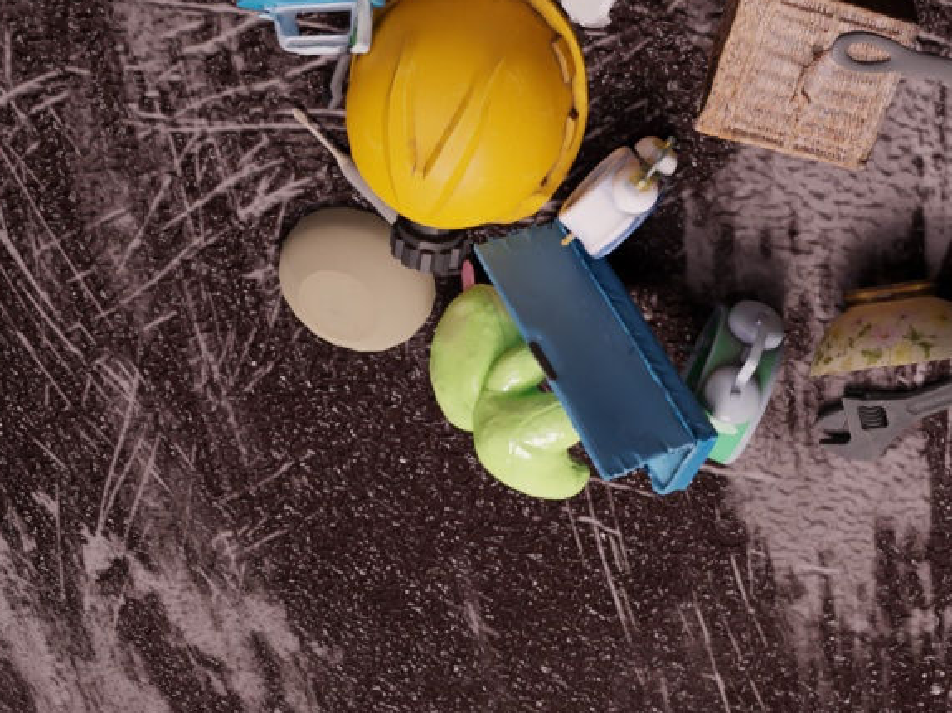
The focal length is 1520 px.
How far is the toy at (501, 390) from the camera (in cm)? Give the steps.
Edge pixels: (453, 298), (566, 500)
Physical size ≈ 20.2 cm
Apparent size = √((566 - 453)² + (500 - 298)²) = 231 px
Depth = focal length · physical size / apparent size = 1520 · 20.2 / 231 = 132.9 cm
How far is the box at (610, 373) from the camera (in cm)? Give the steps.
Edge pixels: (529, 227), (677, 490)
Physical size ≈ 24.5 cm
Apparent size = √((677 - 529)² + (490 - 227)²) = 302 px
Depth = focal length · physical size / apparent size = 1520 · 24.5 / 302 = 123.3 cm
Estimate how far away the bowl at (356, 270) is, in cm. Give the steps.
Edge pixels: (278, 279), (434, 279)
Physical size ≈ 14.4 cm
Apparent size = 434 - 278 = 156 px
Depth = focal length · physical size / apparent size = 1520 · 14.4 / 156 = 140.3 cm
